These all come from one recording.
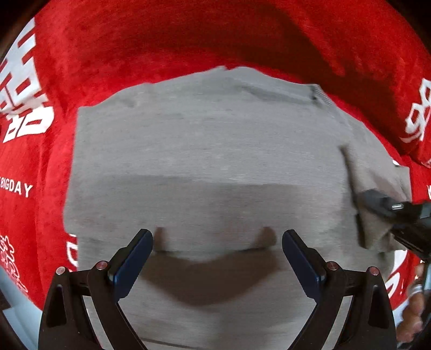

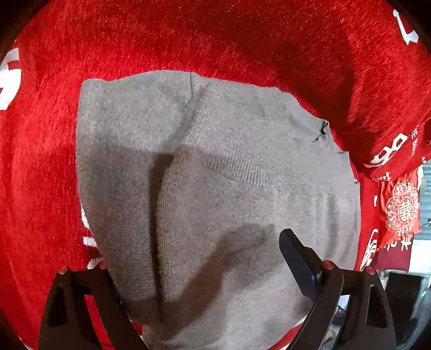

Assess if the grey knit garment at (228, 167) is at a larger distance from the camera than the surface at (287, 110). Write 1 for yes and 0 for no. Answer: 0
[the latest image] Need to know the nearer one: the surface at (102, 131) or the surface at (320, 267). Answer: The closer one is the surface at (320, 267).
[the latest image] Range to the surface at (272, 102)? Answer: About 16.5 centimetres.
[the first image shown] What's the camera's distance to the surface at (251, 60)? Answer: About 15.6 centimetres from the camera.
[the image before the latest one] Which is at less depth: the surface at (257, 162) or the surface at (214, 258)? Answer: I'd say the surface at (214, 258).
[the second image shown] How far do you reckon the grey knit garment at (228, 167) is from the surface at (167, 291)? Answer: They're about 10.2 centimetres apart.
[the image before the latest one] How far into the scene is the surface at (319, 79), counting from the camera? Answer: Roughly 15.6 centimetres.
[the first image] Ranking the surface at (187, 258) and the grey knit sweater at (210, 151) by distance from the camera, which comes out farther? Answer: The grey knit sweater at (210, 151) sits farther back.
